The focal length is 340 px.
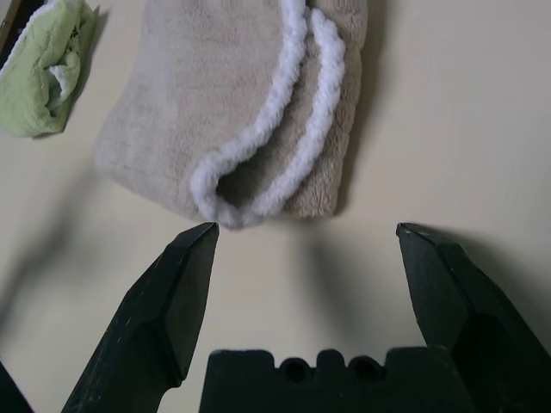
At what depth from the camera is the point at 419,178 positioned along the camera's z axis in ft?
0.439

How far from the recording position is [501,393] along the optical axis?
0.072m

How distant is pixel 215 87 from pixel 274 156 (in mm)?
50

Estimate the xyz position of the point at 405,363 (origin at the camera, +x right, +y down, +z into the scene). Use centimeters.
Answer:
(2.4, 2.9, 6.3)

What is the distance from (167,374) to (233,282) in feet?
0.302

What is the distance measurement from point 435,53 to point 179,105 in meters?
0.124

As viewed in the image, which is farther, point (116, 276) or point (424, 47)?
point (116, 276)

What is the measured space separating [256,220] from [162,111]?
9.2cm

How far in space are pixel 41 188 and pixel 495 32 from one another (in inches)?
17.17

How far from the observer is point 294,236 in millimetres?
162

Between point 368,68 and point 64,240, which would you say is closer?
point 368,68

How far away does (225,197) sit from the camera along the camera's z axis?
14.7 cm

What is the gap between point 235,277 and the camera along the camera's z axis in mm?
177

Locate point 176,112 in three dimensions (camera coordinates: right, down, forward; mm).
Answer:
(-50, -50, 179)

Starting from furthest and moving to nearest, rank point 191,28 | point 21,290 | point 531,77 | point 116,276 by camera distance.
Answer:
point 21,290 → point 116,276 → point 191,28 → point 531,77

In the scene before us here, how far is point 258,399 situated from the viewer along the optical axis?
5.7cm

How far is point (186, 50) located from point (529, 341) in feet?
0.601

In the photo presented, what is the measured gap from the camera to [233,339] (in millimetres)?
167

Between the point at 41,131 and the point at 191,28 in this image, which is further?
the point at 41,131

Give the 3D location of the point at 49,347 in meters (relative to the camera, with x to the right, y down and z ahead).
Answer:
(-0.183, 0.115, 0.277)

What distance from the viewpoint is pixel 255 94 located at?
14.9 centimetres

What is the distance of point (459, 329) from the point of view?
8.1cm

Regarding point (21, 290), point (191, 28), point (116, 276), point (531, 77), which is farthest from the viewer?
point (21, 290)
